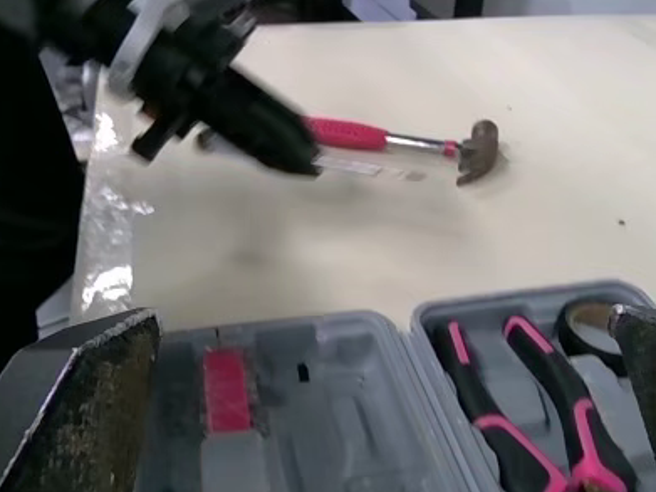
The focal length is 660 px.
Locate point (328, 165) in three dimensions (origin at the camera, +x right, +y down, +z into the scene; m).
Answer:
(0.000, -0.054, 0.453)

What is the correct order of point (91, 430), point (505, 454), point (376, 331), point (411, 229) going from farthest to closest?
point (411, 229) → point (376, 331) → point (505, 454) → point (91, 430)

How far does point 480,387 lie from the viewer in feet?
0.862

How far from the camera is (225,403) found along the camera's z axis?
0.257 meters

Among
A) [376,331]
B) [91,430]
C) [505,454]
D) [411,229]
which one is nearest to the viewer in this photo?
[91,430]

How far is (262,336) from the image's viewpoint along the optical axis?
0.288m

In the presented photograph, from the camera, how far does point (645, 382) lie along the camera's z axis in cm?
9.2

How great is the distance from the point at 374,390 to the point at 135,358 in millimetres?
190

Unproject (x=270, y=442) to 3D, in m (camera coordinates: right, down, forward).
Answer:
(-0.022, 0.074, 0.245)

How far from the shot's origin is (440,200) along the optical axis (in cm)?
41.5

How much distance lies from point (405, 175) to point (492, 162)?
0.060 meters

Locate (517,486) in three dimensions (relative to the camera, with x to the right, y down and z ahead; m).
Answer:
(0.066, 0.084, 0.225)

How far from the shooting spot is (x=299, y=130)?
355 millimetres

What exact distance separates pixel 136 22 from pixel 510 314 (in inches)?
8.73

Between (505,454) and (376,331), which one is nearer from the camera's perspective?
(505,454)

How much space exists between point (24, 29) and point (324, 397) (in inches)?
9.43

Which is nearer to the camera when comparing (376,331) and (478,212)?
(376,331)

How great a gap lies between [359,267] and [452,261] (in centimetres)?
5.1

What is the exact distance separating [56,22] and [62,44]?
0.014 meters

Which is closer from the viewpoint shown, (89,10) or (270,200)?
(89,10)

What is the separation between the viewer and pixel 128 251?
0.374 meters

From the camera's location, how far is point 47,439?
6.3 centimetres

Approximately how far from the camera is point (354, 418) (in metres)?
0.259
